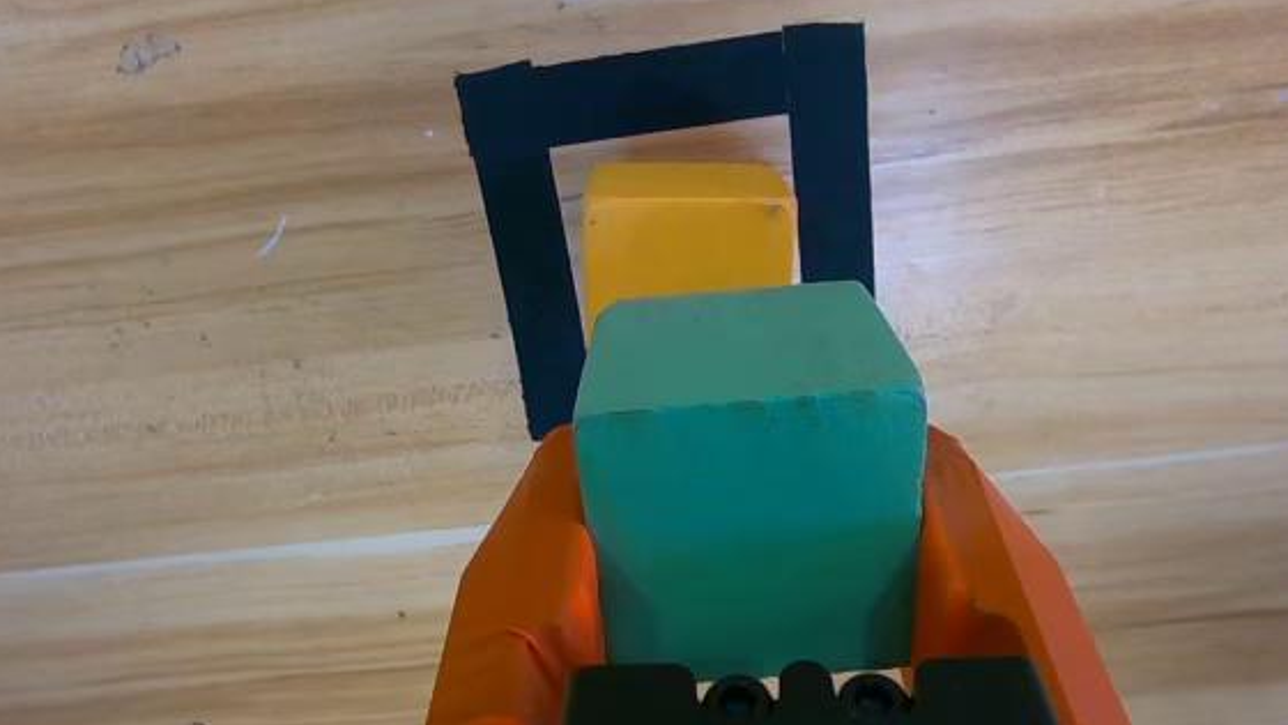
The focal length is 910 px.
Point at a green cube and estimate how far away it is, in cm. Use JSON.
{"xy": [753, 472], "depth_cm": 10.9}
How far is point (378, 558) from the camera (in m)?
0.285
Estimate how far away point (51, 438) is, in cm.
27.0
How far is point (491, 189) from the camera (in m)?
0.238
